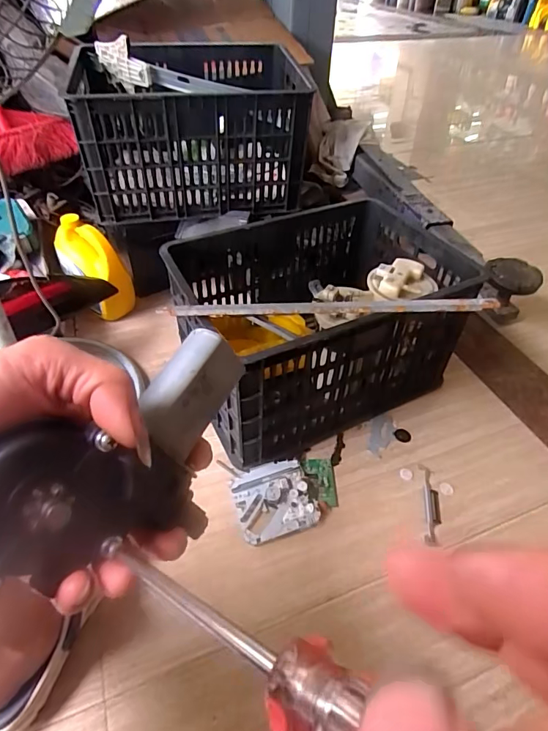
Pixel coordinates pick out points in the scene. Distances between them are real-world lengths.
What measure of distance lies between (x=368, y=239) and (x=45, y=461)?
36.33 inches

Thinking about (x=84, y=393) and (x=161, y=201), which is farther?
(x=161, y=201)

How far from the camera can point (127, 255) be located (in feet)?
3.70

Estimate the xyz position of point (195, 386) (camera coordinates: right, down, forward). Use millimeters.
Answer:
(-40, 8, 225)

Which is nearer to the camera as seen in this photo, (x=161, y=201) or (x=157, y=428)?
(x=157, y=428)

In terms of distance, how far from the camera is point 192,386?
0.735 ft

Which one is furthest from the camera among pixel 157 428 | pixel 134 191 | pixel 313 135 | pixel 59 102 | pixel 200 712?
pixel 313 135

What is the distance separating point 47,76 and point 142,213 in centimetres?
62.2

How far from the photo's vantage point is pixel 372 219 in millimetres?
938

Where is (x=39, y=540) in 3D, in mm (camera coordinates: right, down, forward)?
(-100, 72, 196)

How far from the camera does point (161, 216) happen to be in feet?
3.15

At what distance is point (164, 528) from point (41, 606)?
0.40 metres

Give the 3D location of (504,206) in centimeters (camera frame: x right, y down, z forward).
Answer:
(88.5, -62.5, 165.5)

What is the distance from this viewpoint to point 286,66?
988 millimetres

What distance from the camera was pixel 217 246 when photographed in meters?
0.86

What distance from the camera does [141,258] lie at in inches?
42.52

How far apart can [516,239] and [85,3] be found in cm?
140.2

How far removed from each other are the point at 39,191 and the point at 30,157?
0.09m

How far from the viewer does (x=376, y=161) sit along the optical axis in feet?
4.94

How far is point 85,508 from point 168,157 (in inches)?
32.12

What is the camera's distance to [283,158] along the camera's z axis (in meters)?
0.92

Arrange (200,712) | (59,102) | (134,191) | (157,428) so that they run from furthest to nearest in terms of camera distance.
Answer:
(59,102), (134,191), (200,712), (157,428)

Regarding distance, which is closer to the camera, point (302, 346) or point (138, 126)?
point (302, 346)
